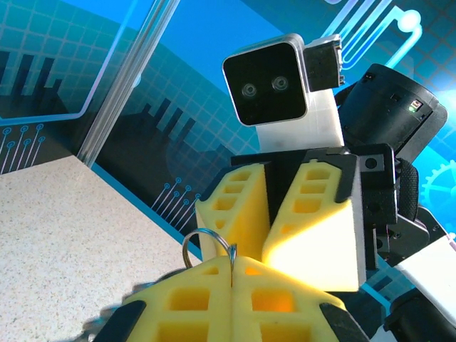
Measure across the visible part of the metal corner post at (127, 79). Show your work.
Physical size ≈ 4.8 cm
Edges: (117, 74), (134, 83)
Size in pixels = √((134 − 117)² + (83 − 74)²) = 19 px
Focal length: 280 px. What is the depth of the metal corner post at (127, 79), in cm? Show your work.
Depth = focal length × physical size / size in pixels = 280 × 4.8 / 19 = 70.7 cm
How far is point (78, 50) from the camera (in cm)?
56.4
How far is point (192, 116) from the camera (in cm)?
73.5
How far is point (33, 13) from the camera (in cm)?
44.1
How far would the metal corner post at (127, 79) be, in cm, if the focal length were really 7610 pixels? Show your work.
Depth = focal length × physical size / size in pixels = 7610 × 4.8 / 19 = 1922.5 cm
